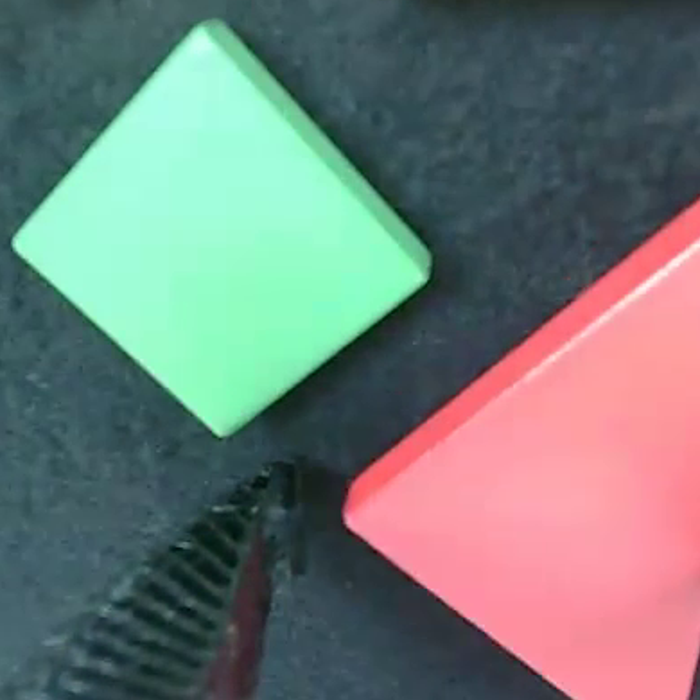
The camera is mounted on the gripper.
<question>Before the grasp: does the green square fit within a 20 millimeters grip aperture?</question>
<answer>no</answer>
<question>How far back from the lens is the green square?</question>
<answer>94 millimeters</answer>
<question>Report the point-to-point distance between the red triangle near x=603, y=478 and the green square near x=221, y=250.</question>
<answer>57 millimeters</answer>
